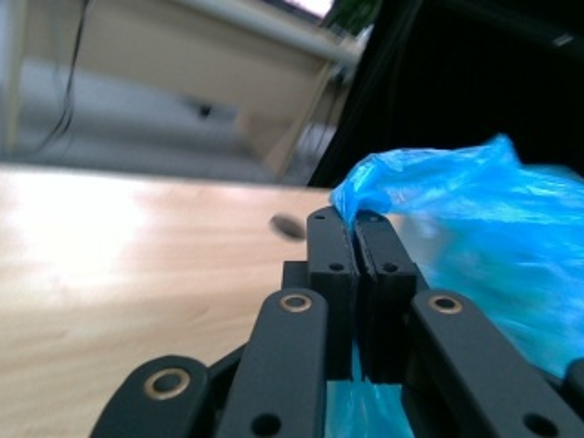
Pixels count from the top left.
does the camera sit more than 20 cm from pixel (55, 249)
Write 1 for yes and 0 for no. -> 1
